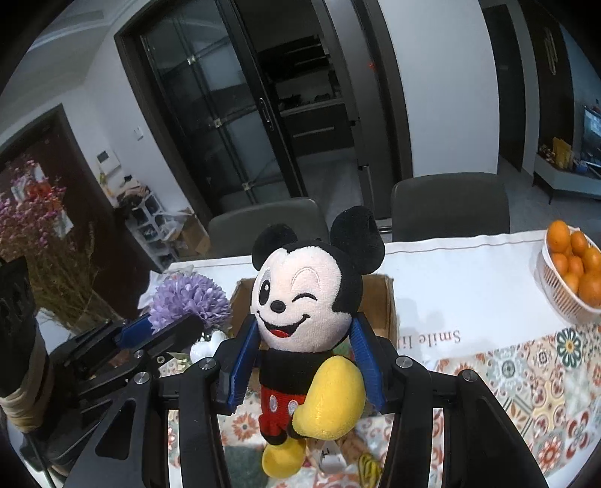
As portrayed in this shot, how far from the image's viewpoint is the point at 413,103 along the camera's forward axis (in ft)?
2.910

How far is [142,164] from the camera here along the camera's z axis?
1.383 m

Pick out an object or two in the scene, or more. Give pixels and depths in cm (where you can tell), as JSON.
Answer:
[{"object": "flower", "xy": [188, 296], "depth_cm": 13.7}, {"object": "box", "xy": [383, 300]}, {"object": "Mickey Mouse plush", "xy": [304, 300], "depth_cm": 10.3}]

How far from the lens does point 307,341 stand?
0.103 metres

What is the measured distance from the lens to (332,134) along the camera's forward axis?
2865 mm

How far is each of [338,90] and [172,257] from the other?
3.012 meters

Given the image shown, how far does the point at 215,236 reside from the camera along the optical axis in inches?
26.91

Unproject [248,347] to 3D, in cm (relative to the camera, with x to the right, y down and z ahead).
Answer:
(-2.4, 3.9, 9.4)

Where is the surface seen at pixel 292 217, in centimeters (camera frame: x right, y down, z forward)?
(-3.1, -10.8, 60.2)

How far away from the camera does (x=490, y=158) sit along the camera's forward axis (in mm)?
950

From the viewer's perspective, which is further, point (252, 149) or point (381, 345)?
point (252, 149)

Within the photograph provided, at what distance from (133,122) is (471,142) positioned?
221.8 centimetres

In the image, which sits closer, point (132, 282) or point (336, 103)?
point (132, 282)

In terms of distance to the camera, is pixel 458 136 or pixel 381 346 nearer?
pixel 381 346

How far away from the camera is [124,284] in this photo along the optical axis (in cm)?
149.2

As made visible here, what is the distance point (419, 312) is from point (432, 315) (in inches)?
1.07

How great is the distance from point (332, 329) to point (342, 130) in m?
3.263

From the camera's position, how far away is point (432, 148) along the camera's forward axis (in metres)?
1.038
